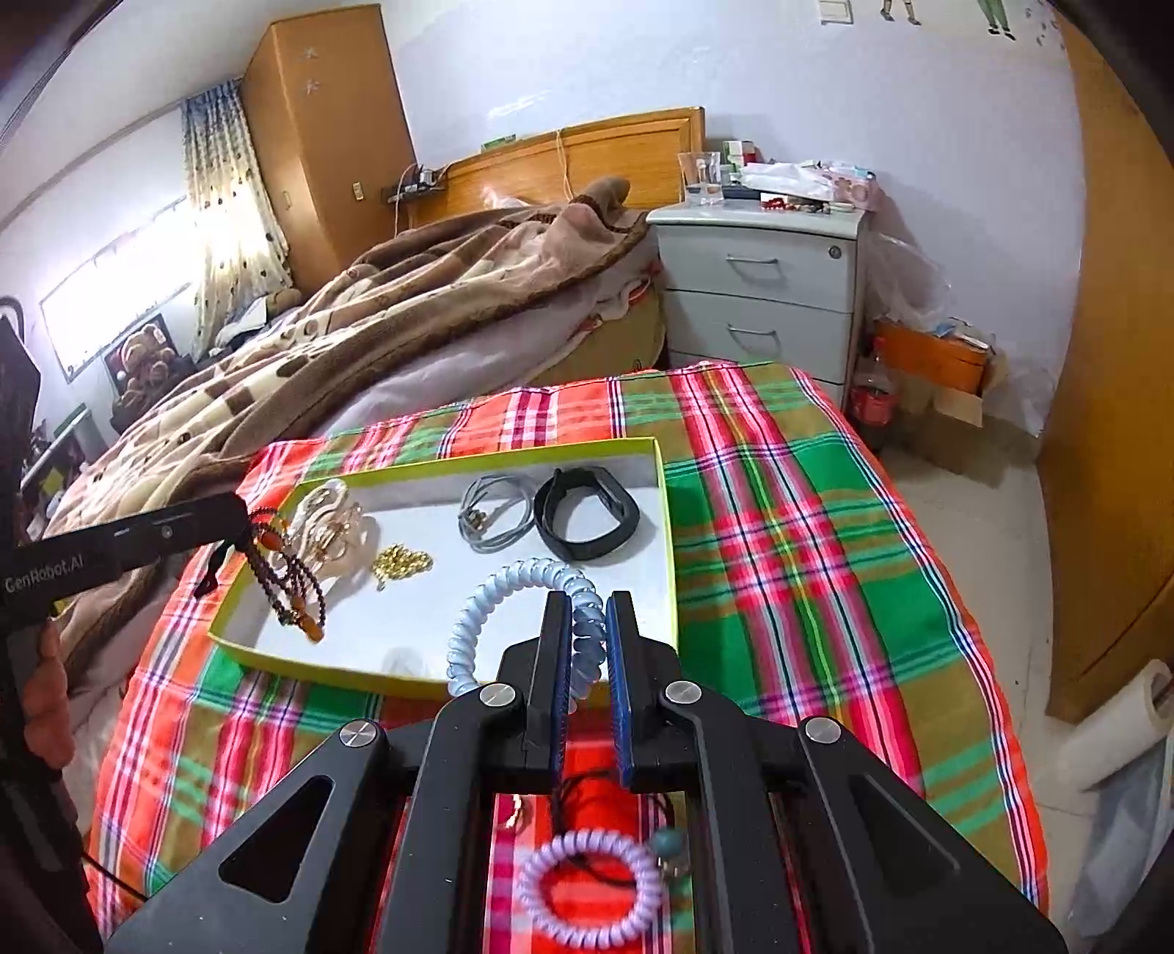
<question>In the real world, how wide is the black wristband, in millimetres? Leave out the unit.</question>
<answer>55</answer>
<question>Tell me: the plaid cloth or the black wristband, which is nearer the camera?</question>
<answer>plaid cloth</answer>
